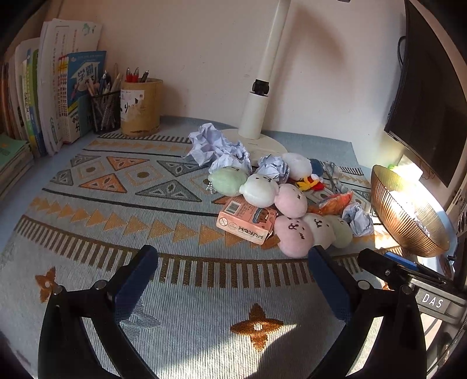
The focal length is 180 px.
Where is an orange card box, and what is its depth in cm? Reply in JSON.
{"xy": [252, 223], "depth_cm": 17.7}
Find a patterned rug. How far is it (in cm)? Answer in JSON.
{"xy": [224, 307], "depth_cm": 12.5}
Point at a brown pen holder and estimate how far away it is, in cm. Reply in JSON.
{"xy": [140, 99], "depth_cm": 27.8}
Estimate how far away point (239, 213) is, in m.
0.185
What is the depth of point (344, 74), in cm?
32.6
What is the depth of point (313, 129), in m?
0.435
